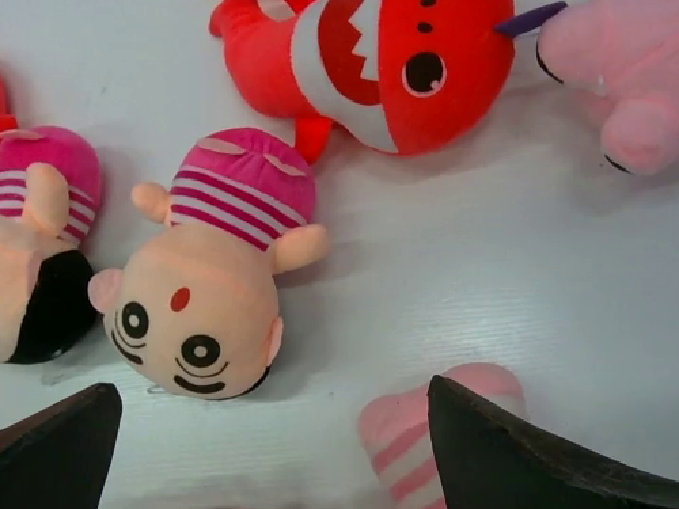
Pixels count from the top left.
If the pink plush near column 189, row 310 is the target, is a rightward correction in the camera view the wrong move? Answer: yes
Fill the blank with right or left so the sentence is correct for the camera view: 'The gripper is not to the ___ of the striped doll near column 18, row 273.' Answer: left
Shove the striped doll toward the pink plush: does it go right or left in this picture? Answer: right
